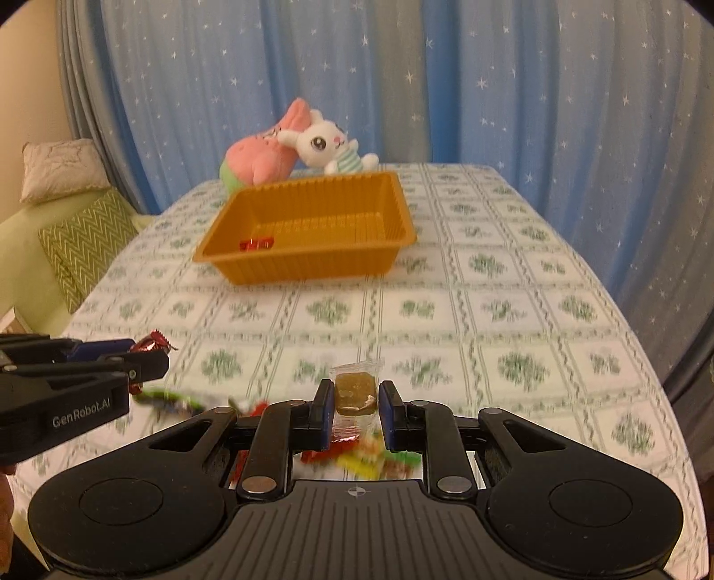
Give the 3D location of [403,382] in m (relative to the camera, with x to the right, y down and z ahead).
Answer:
(0.042, 0.065, 0.292)

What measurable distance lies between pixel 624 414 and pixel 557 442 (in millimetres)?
265

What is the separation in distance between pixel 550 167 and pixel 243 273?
2.675 feet

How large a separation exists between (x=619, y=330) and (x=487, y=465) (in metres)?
0.359

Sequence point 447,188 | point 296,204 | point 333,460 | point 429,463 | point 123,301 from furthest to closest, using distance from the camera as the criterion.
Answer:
point 447,188 → point 296,204 → point 123,301 → point 333,460 → point 429,463

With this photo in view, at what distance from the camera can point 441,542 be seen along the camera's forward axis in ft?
0.138

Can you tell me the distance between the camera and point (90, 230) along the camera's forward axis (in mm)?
957

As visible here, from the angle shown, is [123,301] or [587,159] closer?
[123,301]

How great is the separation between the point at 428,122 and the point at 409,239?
51.7cm

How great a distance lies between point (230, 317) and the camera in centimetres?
37.9

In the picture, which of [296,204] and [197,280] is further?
[296,204]

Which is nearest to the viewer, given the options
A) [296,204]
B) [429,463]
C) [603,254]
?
[429,463]

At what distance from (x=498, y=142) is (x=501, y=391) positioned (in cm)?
71.5

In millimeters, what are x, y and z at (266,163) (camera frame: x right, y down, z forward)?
(-161, -262, 543)

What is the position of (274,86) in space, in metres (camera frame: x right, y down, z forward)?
(-0.249, -0.679, 0.834)

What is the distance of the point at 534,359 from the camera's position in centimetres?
29.4

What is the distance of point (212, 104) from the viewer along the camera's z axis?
85.9 centimetres

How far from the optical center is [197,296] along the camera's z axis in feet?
1.364

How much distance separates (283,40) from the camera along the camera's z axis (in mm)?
724

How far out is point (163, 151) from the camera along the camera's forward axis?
42.36 inches

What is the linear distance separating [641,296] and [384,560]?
4.252 feet

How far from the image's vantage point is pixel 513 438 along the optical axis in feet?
0.251

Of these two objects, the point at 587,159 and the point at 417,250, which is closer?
the point at 417,250
